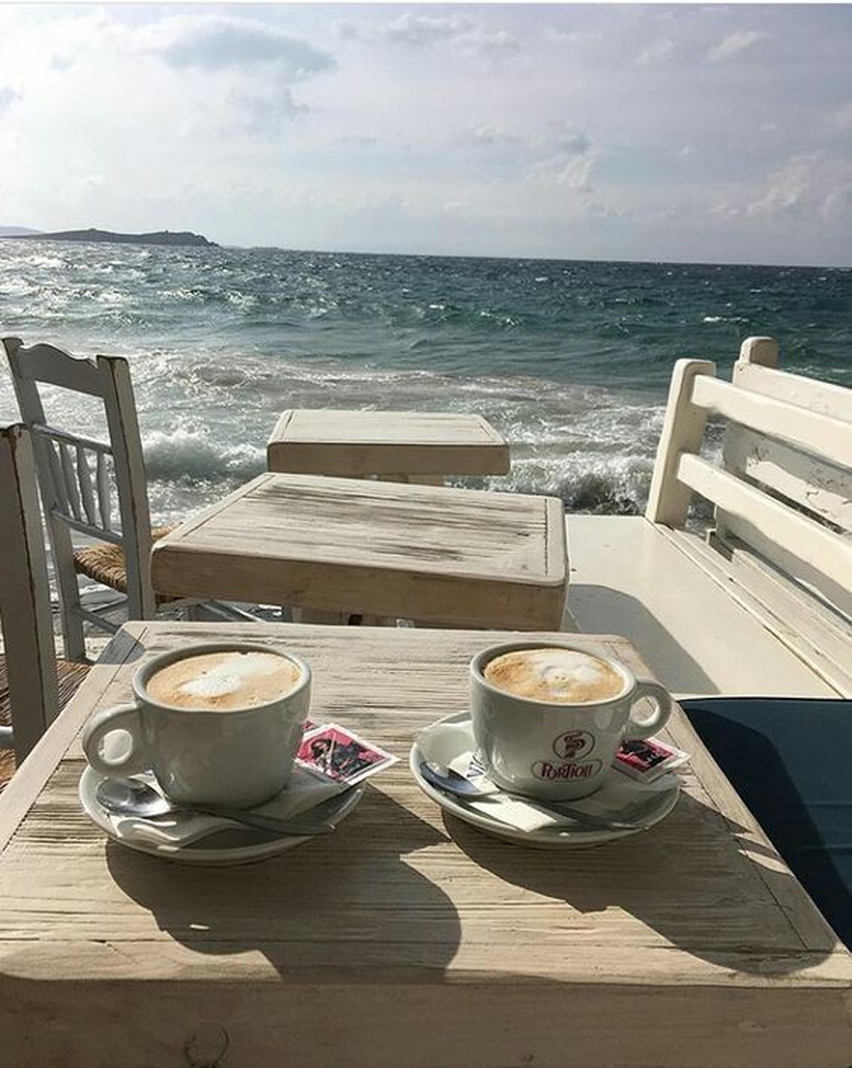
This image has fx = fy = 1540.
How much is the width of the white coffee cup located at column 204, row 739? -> 9.0 cm
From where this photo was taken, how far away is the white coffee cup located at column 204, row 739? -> 86.2 cm
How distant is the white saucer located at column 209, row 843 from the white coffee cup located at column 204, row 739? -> 6.1 cm
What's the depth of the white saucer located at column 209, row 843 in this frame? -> 87.2 cm
